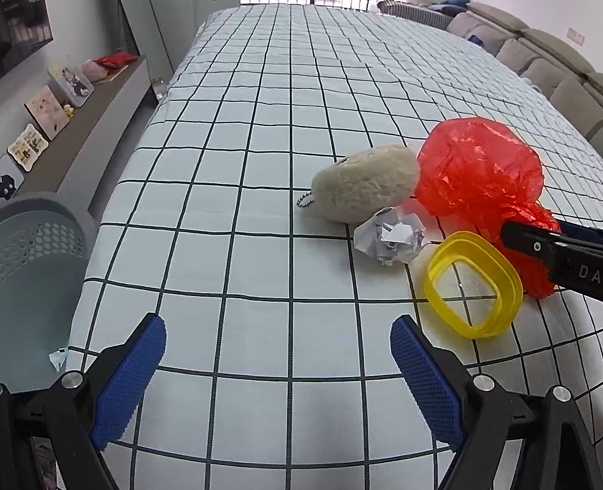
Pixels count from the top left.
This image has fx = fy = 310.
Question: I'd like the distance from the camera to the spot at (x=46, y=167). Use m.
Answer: 0.732m

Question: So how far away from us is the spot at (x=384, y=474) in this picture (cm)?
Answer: 12.0cm

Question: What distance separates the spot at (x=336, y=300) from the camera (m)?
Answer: 0.179m

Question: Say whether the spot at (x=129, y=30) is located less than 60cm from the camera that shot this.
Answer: No

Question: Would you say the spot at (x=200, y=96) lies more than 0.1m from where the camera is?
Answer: Yes

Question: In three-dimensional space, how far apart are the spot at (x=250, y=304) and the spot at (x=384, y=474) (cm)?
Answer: 12.0cm

